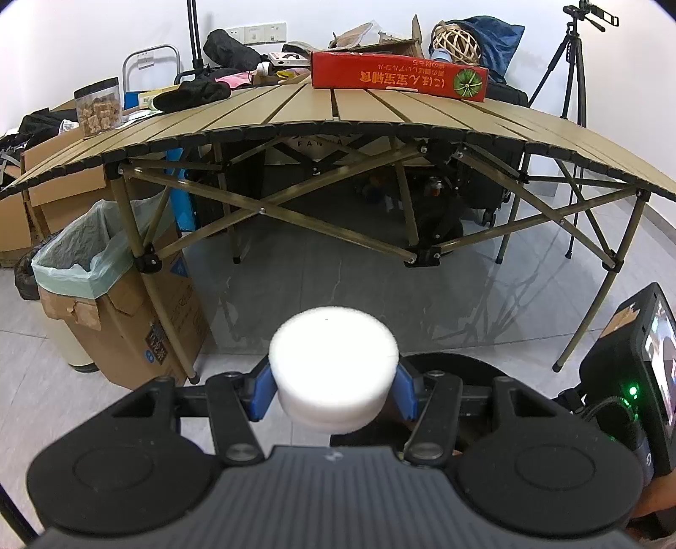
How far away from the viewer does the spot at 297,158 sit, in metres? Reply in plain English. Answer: The spot at 297,158 lies at roughly 0.836 metres from the camera.
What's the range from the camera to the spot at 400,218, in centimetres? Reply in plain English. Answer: The spot at 400,218 sits 113.5 centimetres from the camera.
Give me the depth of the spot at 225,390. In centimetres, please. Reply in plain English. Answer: From the lens, the spot at 225,390 is about 9.1 centimetres away.
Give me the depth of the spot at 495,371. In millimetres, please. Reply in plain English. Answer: The camera sees the spot at 495,371 at a depth of 304 millimetres.
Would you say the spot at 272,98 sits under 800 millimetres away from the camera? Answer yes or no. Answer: Yes
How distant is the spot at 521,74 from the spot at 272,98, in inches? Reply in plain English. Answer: The straight-line distance between the spot at 272,98 and the spot at 521,74 is 53.6 inches.
